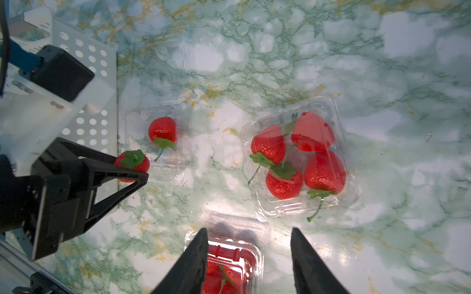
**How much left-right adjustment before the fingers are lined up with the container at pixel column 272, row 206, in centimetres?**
right by 3.4 centimetres

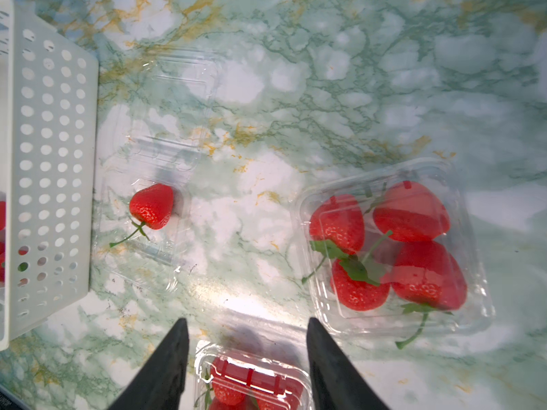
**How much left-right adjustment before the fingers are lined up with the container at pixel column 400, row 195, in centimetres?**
right by 10.2 centimetres

